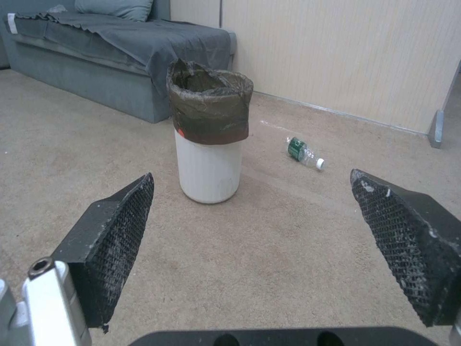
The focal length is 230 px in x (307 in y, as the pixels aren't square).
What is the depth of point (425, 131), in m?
1.279
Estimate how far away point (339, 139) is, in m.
1.158
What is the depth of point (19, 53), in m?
1.525
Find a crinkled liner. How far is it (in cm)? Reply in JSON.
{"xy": [209, 99], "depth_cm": 56.5}
